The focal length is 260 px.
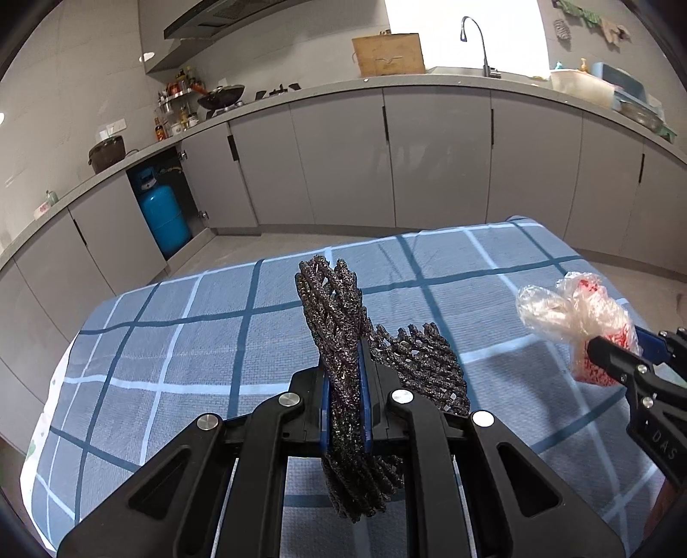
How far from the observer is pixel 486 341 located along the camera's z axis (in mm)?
221

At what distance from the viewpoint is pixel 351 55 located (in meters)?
1.129

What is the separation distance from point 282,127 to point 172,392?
1.179m

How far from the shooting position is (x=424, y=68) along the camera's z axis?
977 millimetres

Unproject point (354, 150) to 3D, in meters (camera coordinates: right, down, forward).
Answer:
(0.060, -0.563, 1.038)

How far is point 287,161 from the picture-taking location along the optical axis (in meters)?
1.169

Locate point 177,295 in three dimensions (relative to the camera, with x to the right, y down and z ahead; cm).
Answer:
(-25.3, 2.1, 35.8)

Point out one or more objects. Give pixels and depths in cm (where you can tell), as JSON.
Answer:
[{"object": "blue gas cylinder", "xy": [165, 214], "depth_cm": 136.8}, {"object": "dark foam net sleeve", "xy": [338, 309]}]

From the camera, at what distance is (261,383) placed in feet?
0.747

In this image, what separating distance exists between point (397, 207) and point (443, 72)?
885 millimetres

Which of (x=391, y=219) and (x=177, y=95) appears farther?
(x=177, y=95)

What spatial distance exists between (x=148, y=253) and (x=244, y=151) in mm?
798

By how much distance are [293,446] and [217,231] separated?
186.4 centimetres

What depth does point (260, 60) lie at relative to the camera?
126.4 cm

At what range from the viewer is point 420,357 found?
12.7cm

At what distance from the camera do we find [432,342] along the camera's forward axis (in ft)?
0.448

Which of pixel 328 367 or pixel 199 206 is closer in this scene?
pixel 328 367

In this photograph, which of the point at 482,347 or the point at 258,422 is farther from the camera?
the point at 482,347
